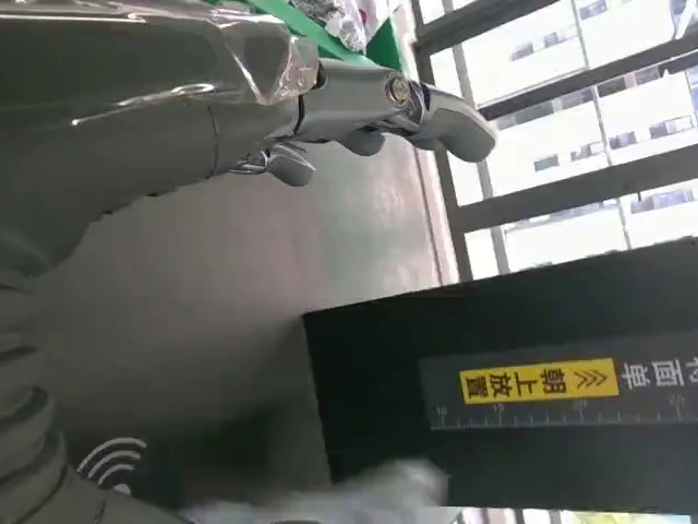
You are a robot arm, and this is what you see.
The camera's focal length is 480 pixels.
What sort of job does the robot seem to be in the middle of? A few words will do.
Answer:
Possibly handling or sorting packages
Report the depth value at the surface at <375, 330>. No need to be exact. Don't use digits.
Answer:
Thirty-five centimetres.
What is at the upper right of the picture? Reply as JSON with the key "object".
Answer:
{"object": "window"}
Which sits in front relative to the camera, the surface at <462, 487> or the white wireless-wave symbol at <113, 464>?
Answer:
The white wireless-wave symbol at <113, 464>.
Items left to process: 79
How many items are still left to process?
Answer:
79 items
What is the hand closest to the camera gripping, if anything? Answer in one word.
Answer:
Nothing
